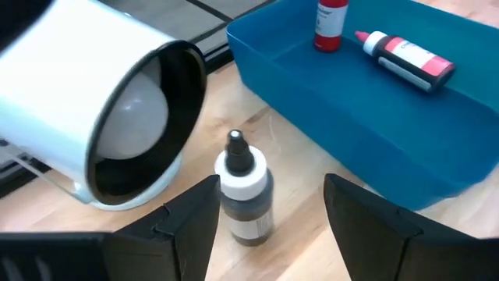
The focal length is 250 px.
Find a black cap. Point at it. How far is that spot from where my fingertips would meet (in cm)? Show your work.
Where the fingertips would meet: at (274, 187), depth ≈ 11.0 cm
Black cap: at (239, 159), depth ≈ 11.4 cm
Forward = object depth - fingertip depth = 11.4 - 11.0 = 0.4 cm
Right of the fingertips ≈ -1.5 cm
Down from the fingertips ≈ -1.2 cm
Distance = √(forward² + right² + down²) = √(0.4² + (-1.5)² + (-1.2)²) = 2.0 cm
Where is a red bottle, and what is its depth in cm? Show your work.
Location: (331, 11)
Edge pixels: (316, 23), (342, 26)
Size in the image = √((342 - 316)² + (26 - 23)²) = 26 px
Physical size ≈ 3.2 cm
Distance from the camera = focal length × physical size / size in the image = 250 × 3.2 / 26 = 30.8 cm
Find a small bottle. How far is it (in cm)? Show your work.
Location: (415, 63)
Edge pixels: (356, 35), (447, 81)
Size in the image = √((447 - 356)² + (81 - 35)²) = 102 px
Physical size ≈ 11.9 cm
Distance from the camera = focal length × physical size / size in the image = 250 × 11.9 / 102 = 29.2 cm
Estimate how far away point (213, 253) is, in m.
0.20
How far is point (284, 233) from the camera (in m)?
0.20
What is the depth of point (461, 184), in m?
0.14
